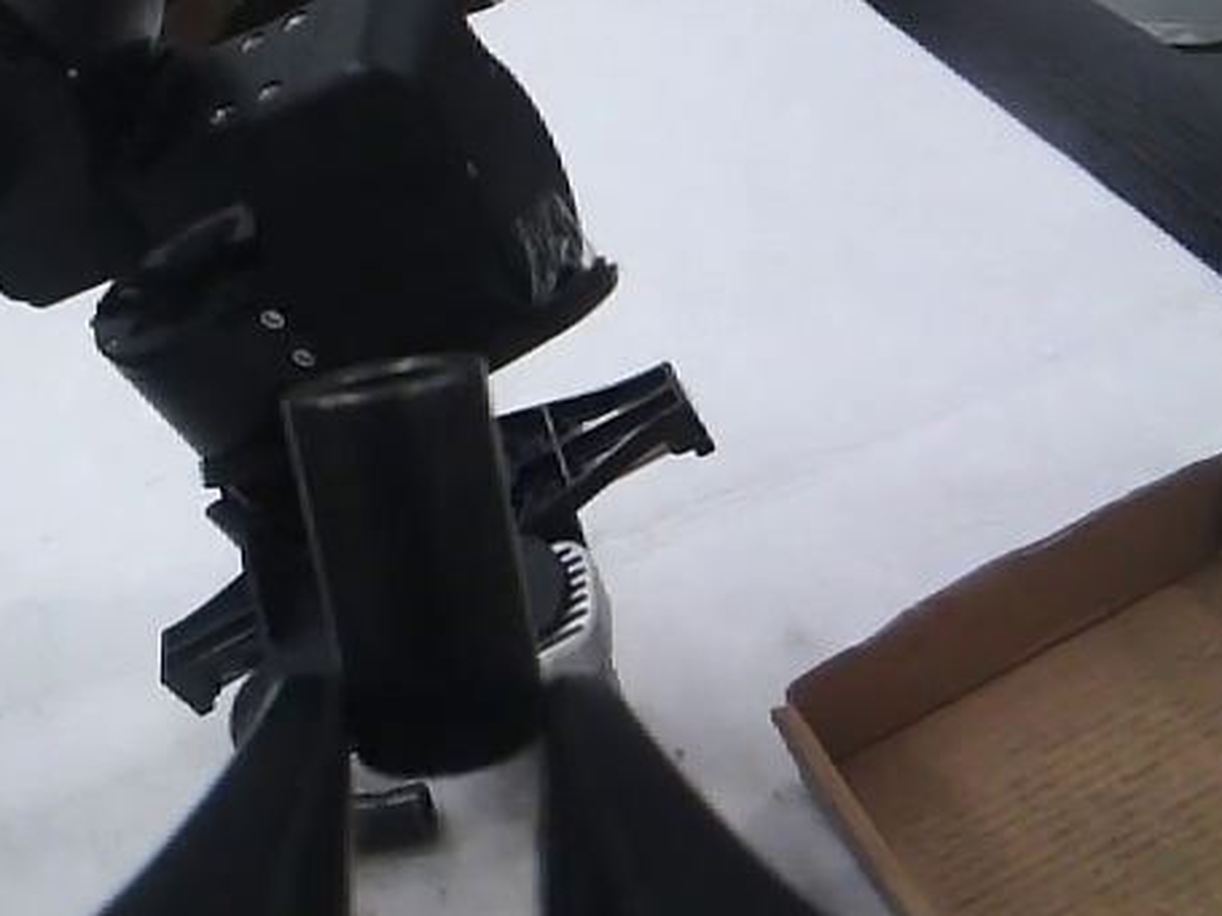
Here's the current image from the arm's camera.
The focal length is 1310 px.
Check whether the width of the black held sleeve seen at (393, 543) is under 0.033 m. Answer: yes
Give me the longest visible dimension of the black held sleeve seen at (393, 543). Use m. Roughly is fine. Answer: 0.04 m
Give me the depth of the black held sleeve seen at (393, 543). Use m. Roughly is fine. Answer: 0.11 m
